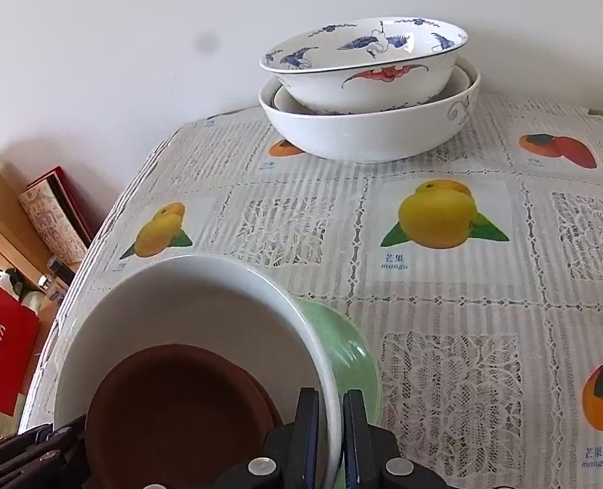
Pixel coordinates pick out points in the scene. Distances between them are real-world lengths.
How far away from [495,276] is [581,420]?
0.104m

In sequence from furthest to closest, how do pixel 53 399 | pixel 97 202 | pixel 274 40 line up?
1. pixel 97 202
2. pixel 274 40
3. pixel 53 399

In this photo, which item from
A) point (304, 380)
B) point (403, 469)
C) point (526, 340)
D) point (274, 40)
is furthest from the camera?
point (274, 40)

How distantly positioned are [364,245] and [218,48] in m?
0.343

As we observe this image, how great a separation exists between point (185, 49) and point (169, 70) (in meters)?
0.041

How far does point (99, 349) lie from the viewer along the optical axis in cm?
13.1

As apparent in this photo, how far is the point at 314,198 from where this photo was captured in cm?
27.9

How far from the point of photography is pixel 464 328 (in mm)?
176

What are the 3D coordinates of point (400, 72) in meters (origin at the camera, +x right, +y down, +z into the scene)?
(0.064, -0.123, 0.215)

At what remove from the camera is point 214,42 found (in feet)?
1.273

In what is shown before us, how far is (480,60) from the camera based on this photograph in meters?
0.335

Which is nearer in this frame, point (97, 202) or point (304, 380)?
point (304, 380)

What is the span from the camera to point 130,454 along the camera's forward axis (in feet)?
0.333

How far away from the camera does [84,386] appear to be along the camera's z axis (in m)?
0.123

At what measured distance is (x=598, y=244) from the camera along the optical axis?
0.605 feet

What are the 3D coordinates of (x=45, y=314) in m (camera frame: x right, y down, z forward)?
(-0.566, 0.119, 0.600)

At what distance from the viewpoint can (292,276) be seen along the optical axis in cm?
23.2

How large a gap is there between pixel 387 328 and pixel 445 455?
7.9 cm

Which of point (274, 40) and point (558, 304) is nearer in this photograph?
point (558, 304)

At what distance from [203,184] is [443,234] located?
0.237 metres

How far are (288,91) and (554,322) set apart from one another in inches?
10.38

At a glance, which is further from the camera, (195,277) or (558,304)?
(558,304)

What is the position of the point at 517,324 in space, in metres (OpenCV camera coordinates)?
(0.123, 0.042, 0.167)
